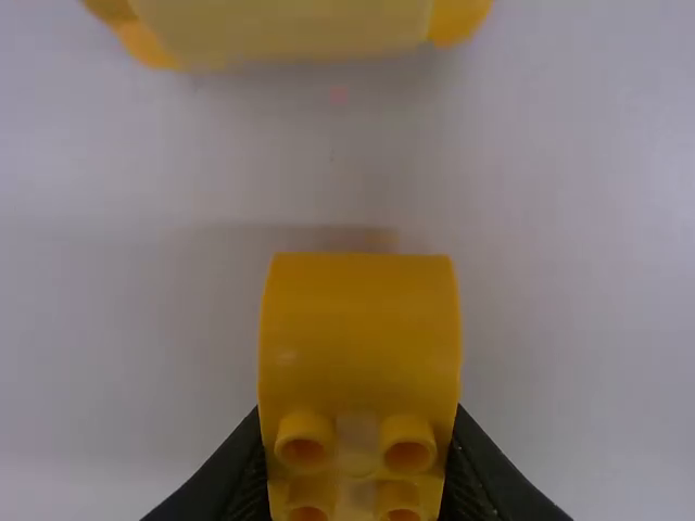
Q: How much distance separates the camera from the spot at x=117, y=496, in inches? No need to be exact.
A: 5 inches
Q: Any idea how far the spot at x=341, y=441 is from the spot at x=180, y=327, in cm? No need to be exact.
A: 5 centimetres
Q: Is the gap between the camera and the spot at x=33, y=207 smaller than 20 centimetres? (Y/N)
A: Y
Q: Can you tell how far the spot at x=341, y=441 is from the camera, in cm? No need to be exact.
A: 7 centimetres
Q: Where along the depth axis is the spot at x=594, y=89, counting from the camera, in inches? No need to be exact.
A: 3 inches
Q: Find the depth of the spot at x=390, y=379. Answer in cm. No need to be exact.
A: 7 centimetres
